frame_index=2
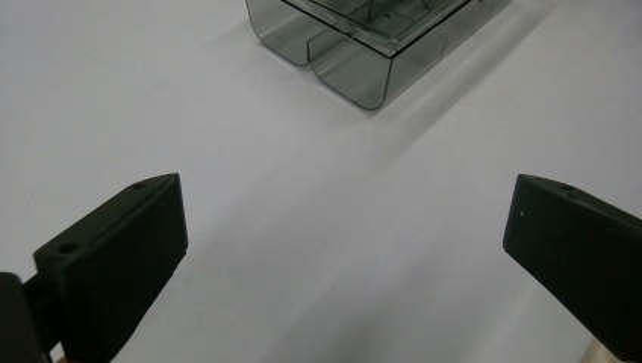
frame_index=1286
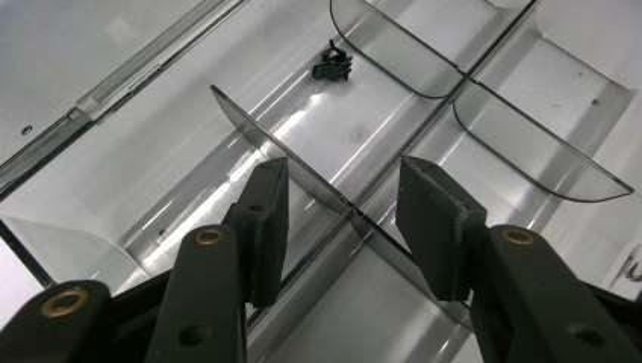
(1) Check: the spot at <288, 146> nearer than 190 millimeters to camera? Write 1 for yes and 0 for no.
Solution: 1
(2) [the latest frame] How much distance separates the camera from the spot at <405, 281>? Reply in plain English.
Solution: Looking through the camera, the spot at <405, 281> is about 113 millimeters away.
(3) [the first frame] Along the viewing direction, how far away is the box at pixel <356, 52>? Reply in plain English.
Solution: Seen from the camera, the box at pixel <356, 52> lies at a depth of 176 millimeters.
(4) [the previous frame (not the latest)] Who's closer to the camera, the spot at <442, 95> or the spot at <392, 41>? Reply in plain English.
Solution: Checking the spot at <442, 95> against the spot at <392, 41>, the one with less depth is the spot at <392, 41>.
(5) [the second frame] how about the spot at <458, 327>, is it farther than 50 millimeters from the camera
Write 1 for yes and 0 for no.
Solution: 1
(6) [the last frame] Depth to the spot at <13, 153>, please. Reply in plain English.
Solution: From the look of it, the spot at <13, 153> is 125 millimeters from the camera.
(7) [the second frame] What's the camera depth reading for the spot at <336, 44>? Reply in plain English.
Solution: In camera coordinates, the spot at <336, 44> has a depth of 140 millimeters.
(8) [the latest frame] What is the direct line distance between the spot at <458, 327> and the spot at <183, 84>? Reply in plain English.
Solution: The straight-line distance between the spot at <458, 327> and the spot at <183, 84> is 137 millimeters.
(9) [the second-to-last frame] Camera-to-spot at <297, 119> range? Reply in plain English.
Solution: The depth at the spot at <297, 119> is 205 millimeters.
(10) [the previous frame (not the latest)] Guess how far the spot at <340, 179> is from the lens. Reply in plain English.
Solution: The camera is separated from the spot at <340, 179> by 181 millimeters.
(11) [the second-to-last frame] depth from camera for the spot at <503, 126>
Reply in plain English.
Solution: The spot at <503, 126> has a depth from the camera of 198 millimeters.
